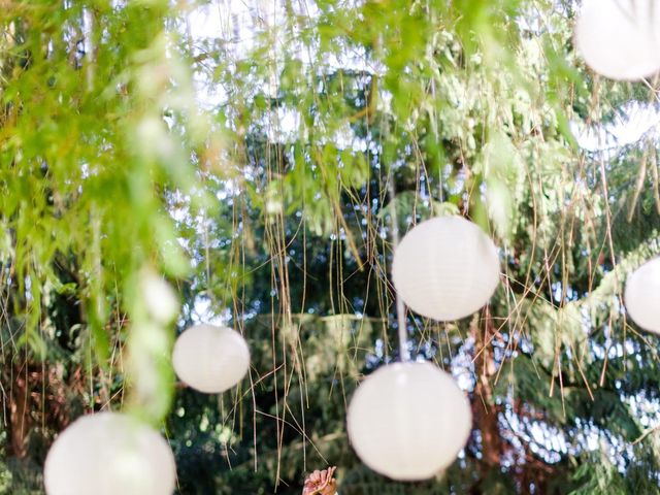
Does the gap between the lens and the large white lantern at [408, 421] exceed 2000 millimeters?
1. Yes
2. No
1
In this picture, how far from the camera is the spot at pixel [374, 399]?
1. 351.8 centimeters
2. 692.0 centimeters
1
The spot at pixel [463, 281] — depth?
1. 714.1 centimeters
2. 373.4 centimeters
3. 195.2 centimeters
2
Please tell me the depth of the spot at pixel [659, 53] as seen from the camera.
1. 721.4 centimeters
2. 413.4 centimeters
2
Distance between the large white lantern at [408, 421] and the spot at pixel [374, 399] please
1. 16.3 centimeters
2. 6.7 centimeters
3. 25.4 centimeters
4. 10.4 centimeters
4
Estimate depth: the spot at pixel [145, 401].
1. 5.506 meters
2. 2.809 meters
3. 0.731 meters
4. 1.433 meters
2
